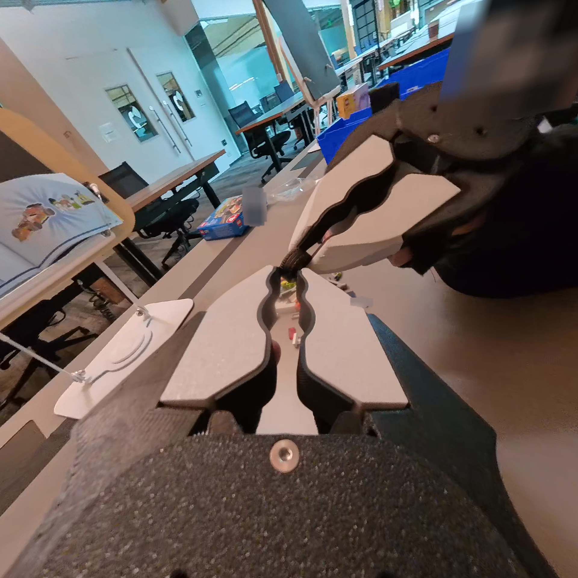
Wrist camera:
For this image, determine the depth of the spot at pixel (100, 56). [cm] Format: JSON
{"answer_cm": 380.1}
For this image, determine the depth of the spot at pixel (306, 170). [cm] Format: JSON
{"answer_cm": 86.0}
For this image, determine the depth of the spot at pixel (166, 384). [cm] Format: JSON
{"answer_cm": 6.7}
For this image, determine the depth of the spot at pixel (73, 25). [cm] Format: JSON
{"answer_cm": 351.3}
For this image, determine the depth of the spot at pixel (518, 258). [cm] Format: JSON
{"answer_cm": 23.5}
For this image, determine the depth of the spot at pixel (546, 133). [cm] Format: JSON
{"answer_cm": 18.6}
